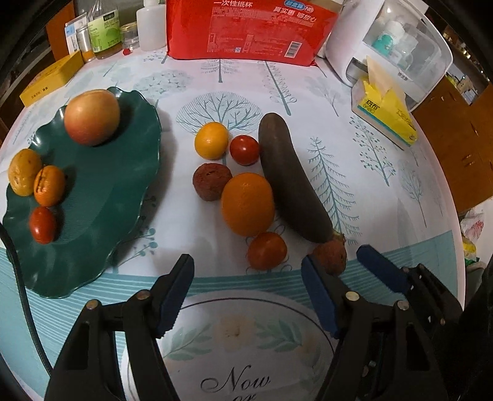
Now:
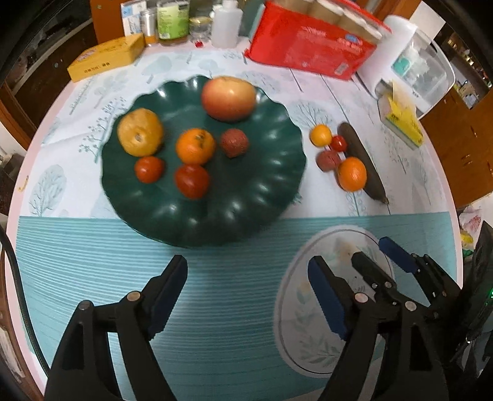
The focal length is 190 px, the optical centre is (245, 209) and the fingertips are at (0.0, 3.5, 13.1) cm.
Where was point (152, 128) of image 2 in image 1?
[21, 171]
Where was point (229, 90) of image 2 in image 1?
[77, 108]
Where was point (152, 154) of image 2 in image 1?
[30, 194]
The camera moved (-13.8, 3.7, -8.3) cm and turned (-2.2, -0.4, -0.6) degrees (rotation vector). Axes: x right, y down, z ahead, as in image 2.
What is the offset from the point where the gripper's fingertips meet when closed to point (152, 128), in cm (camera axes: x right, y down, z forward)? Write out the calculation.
Same point in image 1: (21, 171)
Lens distortion: too large to triangulate
Estimated depth: about 16.9 cm
Right of the camera: about -9.8 cm
Down from the camera: about -8.4 cm
From the fingertips = (right, down, depth) - fingertips = (-9.8, -8.4, 16.9) - (0.0, 3.5, 13.1) = (-9.8, -11.9, 3.8) cm
Between the fingers? no
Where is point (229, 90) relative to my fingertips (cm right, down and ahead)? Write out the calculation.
Same point in image 1: (77, 108)
Lens distortion: too large to triangulate
Estimated depth: about 18.2 cm
Right of the camera: about -1.8 cm
Down from the camera: about -13.3 cm
From the fingertips = (right, down, depth) - fingertips = (-1.8, -13.3, 18.2) - (0.0, 3.5, 13.1) = (-1.8, -16.8, 5.1) cm
Between the fingers? no
